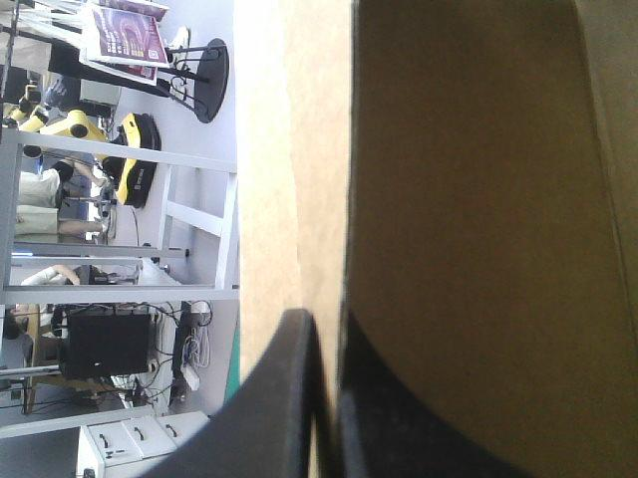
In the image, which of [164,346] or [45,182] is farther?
[45,182]

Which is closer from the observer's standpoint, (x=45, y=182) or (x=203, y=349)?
(x=203, y=349)

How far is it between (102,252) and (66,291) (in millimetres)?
1267

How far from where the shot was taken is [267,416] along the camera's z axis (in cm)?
7.3

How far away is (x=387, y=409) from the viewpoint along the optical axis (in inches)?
2.94

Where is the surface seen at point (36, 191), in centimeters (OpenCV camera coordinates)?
(-212.4, -17.4, 379.3)

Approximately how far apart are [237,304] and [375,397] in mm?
2302

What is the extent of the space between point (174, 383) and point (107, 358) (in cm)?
39.6

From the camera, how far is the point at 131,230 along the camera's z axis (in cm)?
381.7

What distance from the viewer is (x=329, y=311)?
0.331ft

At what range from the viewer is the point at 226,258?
2.052 m

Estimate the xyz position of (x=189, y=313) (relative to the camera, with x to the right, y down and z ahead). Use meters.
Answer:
(-0.696, 0.549, 2.742)

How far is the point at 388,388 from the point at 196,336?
9.058ft

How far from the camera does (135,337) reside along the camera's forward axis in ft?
8.679

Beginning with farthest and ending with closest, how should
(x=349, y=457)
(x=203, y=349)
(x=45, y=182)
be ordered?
(x=45, y=182) → (x=203, y=349) → (x=349, y=457)

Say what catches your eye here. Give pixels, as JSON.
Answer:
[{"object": "brown cardboard box", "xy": [478, 199]}]

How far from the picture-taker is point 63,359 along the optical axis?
8.021 feet

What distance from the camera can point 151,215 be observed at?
11.414 feet
